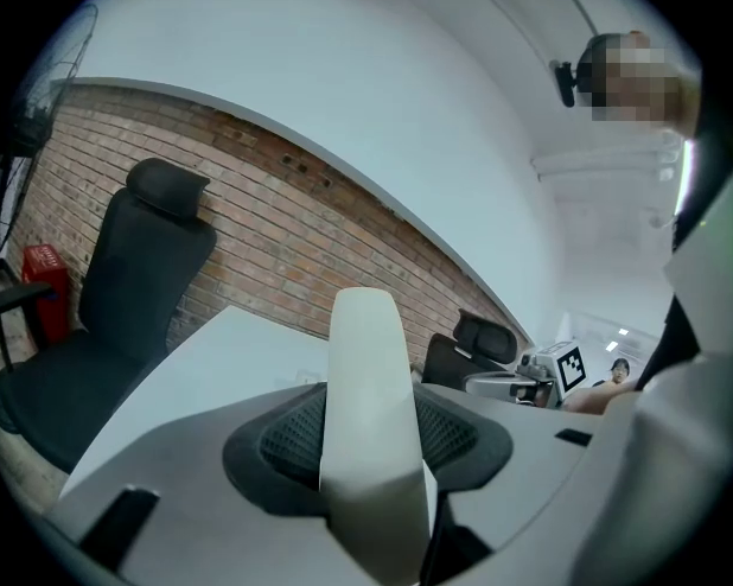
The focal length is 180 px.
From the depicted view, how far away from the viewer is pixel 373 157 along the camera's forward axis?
608 mm

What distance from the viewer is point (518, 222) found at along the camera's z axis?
1081mm

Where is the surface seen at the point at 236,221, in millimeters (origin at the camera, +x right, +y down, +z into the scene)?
(-508, -282, 587)

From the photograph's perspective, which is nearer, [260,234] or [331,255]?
[260,234]

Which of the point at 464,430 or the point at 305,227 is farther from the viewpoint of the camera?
the point at 305,227

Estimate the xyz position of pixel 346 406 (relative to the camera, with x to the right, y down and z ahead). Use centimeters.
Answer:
(-1.1, 6.4, 9.1)

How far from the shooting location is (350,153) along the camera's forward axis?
1.882 feet

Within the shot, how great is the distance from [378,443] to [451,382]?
86.5cm

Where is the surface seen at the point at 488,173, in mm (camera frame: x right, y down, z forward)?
(748, -740, 862)

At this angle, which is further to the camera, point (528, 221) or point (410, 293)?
point (528, 221)

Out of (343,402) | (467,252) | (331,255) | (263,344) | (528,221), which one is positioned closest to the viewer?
(343,402)

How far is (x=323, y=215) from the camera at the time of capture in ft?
2.34

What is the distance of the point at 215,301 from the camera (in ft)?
2.00

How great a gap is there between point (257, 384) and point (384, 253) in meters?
0.74

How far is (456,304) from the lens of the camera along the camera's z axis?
115.1cm

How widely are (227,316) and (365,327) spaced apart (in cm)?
64.4

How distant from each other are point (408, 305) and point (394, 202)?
21.52 inches

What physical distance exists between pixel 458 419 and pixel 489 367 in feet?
2.57

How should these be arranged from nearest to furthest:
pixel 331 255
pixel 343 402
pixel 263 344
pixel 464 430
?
1. pixel 464 430
2. pixel 343 402
3. pixel 263 344
4. pixel 331 255

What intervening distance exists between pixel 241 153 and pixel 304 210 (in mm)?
364

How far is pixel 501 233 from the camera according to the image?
3.307 ft

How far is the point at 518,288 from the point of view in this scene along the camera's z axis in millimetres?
1257

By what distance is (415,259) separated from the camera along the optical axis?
94.2 cm
